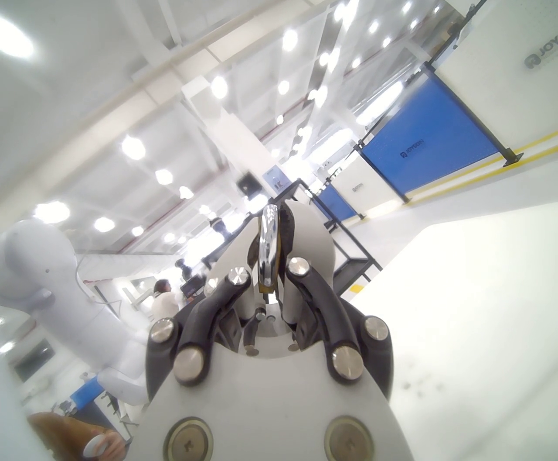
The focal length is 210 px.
lens-to-surface at [459, 100] distance: 5.7 ft
the surface at [120, 233] distance to camera: 12.1 ft
estimated depth of the surface at [396, 325]: 1.3 ft
depth order the surface at [339, 108] vs the surface at [380, 164] - farther: the surface at [339, 108]
distant one of the surface at [337, 187], the surface at [409, 400]: the surface at [337, 187]
3D dist the surface at [120, 233] to the surface at [396, 325]: 14.6 ft
3D dist the surface at [380, 164] to the surface at [459, 100]: 4.5 ft
